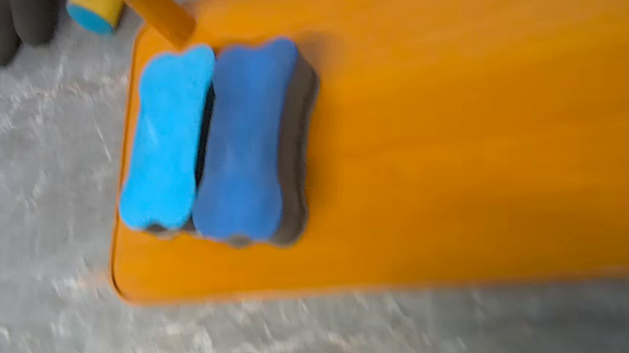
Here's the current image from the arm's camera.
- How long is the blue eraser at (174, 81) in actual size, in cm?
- 6.9 cm.
